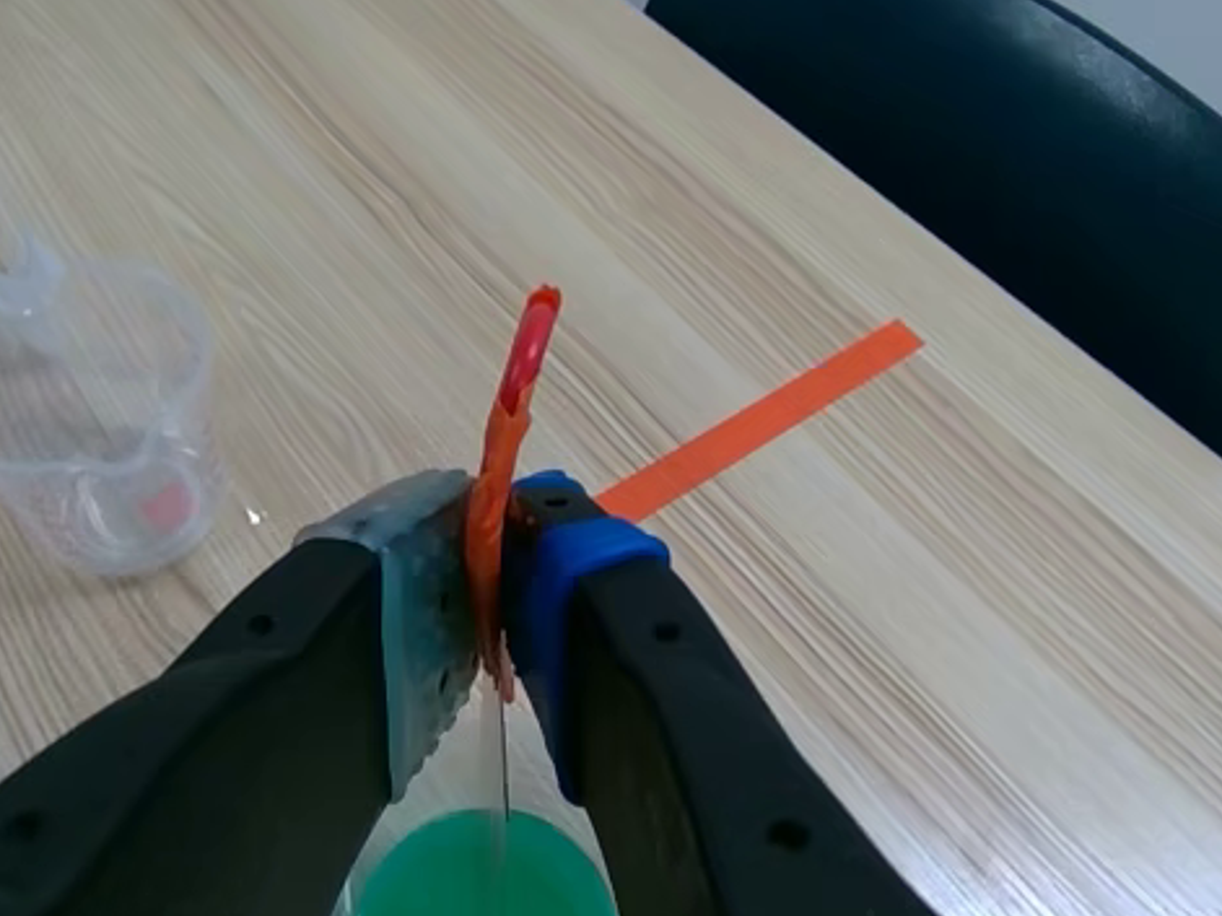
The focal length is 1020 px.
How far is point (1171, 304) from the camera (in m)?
0.489
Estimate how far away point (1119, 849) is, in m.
0.356
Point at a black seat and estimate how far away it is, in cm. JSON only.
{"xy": [1049, 154], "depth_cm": 52.1}
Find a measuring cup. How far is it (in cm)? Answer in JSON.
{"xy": [63, 382], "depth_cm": 43.2}
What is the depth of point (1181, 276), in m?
0.485
